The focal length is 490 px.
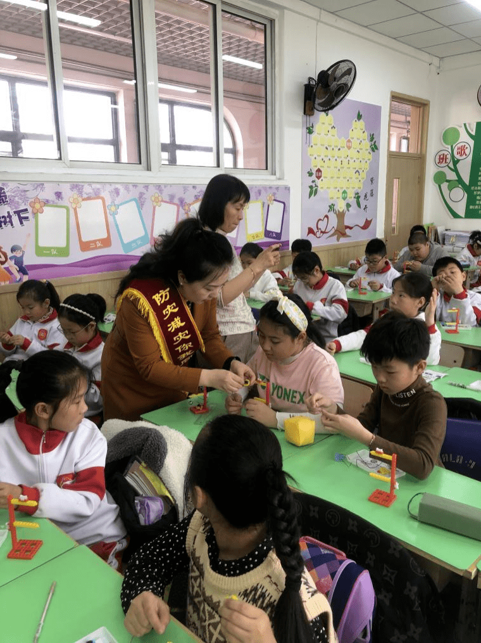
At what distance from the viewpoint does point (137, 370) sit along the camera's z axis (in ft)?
6.30

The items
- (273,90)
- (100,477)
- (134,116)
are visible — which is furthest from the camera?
(273,90)

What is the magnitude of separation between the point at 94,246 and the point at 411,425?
297cm

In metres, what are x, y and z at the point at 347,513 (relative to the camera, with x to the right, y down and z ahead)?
(0.23, 0.42, 1.07)

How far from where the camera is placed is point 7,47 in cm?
347

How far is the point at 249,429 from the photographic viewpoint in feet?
3.03

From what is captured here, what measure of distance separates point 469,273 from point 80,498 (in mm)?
5363

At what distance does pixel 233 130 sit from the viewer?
5.04m

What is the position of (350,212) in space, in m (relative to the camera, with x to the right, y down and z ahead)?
(1.42, -1.40, 6.31)

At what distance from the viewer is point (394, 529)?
124 cm

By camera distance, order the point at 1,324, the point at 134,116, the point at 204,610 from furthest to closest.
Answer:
the point at 134,116
the point at 1,324
the point at 204,610

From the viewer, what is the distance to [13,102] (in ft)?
11.6

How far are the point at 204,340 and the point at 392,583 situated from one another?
133 cm

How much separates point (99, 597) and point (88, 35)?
13.8ft

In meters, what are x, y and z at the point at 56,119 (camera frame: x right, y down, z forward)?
(-1.38, -1.51, 3.66)

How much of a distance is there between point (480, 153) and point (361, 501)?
721 cm

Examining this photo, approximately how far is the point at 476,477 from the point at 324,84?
4.64 m

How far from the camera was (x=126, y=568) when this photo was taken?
1083 millimetres

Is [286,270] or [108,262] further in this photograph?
[286,270]

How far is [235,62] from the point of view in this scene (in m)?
4.89

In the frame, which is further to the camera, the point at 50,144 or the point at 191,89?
the point at 191,89

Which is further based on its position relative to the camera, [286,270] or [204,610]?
[286,270]

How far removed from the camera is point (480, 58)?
6.85 m
